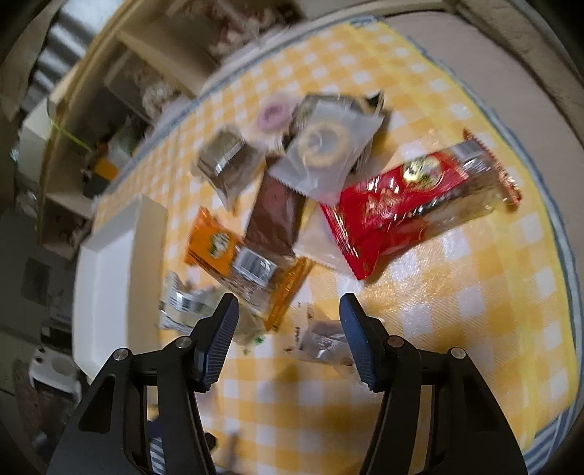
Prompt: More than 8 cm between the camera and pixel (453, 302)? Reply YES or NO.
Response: YES

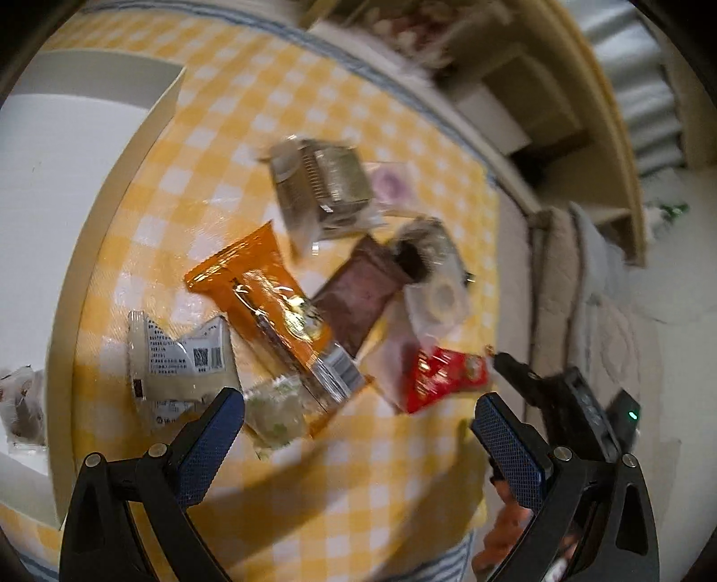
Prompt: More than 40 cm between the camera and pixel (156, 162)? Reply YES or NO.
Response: NO

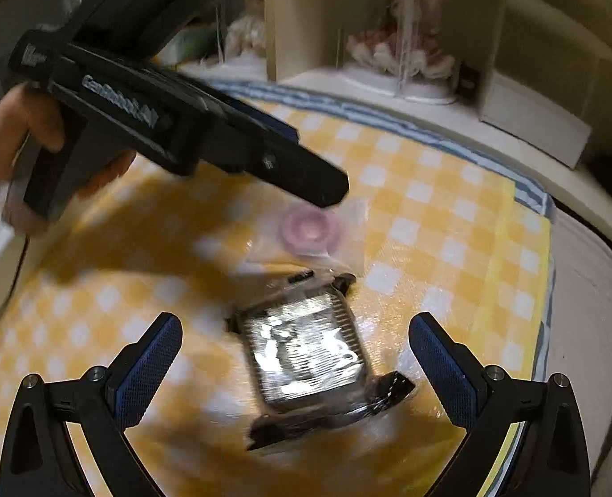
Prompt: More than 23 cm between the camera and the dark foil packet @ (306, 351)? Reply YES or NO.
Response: NO

